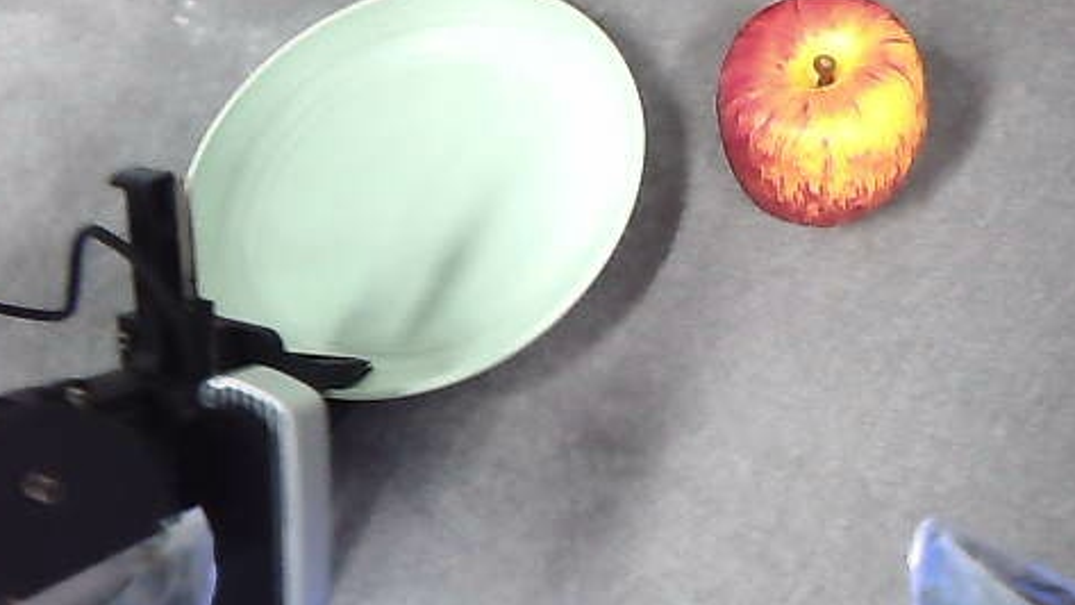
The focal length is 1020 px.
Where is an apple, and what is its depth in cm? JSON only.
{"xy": [821, 80], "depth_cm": 33.8}
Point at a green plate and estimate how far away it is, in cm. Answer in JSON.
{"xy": [412, 189], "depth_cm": 44.5}
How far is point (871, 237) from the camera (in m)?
0.374
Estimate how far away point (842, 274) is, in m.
0.373
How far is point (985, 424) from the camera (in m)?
0.340
